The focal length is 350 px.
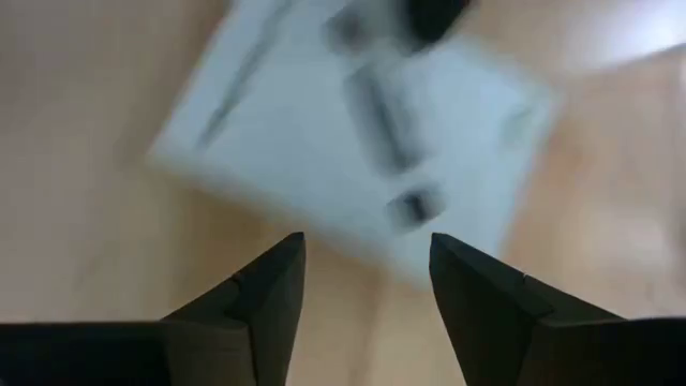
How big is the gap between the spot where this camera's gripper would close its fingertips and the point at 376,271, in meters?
0.023

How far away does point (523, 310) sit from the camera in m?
0.063

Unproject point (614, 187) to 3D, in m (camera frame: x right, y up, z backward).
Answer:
(0.118, 0.003, -0.150)

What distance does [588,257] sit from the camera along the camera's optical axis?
147 mm

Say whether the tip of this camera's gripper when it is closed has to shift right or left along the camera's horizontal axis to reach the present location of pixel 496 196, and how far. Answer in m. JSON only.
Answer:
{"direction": "right", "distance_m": 0.052}

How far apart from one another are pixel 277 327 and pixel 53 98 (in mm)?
104

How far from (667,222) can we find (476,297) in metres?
0.139

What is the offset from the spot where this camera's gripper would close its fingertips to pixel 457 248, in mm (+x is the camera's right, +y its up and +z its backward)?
(20, 4, 16)

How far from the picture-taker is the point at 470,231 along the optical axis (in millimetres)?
139

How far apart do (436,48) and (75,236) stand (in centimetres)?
14.7

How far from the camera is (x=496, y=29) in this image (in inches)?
5.72

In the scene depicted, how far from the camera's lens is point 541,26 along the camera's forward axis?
5.83 inches

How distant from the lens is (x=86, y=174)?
11.0cm

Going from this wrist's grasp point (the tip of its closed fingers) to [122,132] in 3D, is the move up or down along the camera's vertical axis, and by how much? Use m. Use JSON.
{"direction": "up", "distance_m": 0.038}

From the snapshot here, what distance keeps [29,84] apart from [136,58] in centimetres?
3.2

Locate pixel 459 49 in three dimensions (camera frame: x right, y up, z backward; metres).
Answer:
(0.049, 0.060, -0.145)

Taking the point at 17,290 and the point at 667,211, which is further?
the point at 667,211

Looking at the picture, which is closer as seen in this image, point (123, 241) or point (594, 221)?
point (123, 241)

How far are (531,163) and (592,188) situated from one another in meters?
0.030

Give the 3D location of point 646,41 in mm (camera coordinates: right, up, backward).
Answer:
(137, 68, -155)

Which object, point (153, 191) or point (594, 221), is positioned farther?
point (594, 221)

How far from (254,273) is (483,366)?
0.179 ft

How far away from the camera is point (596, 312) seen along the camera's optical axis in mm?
62

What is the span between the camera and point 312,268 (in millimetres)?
124

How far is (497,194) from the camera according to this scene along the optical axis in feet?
0.466
